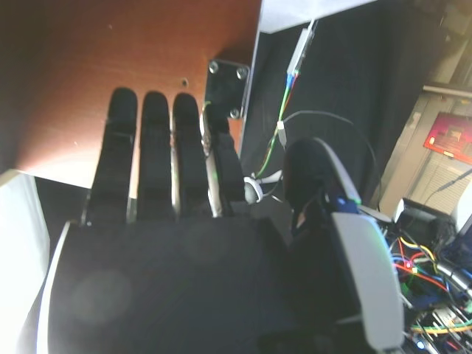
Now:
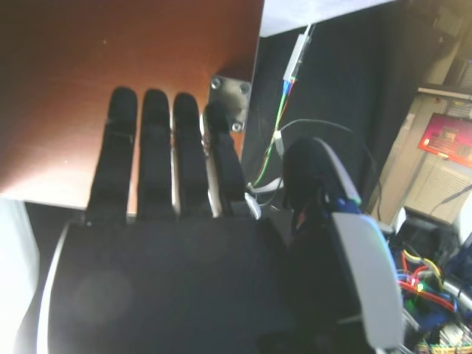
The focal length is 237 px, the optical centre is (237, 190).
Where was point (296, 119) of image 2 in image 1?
[299, 111]
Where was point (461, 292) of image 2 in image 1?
[453, 274]
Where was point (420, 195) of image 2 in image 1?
[425, 193]
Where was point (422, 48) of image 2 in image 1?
[427, 45]
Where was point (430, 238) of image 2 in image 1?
[428, 228]
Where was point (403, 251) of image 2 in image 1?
[400, 238]
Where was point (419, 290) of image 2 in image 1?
[414, 272]
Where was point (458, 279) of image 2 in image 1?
[451, 263]
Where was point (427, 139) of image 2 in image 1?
[432, 137]
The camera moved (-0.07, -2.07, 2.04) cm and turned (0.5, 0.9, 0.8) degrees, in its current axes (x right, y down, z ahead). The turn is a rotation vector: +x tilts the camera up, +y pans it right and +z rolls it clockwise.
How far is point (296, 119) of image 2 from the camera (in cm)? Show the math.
Same point in image 1: (299, 111)
Lens distortion: small
Without the rotation = (299, 111) rotated by (-0.5, -0.9, -0.8) degrees = (294, 113)
Shift in y = 113 - 119 = -6 px, too small to triangulate
Estimated depth ~ 92.7 cm
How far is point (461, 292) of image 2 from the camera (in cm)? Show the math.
Same point in image 1: (453, 274)
Lens distortion: too large to triangulate
Estimated depth ~ 31.2 cm
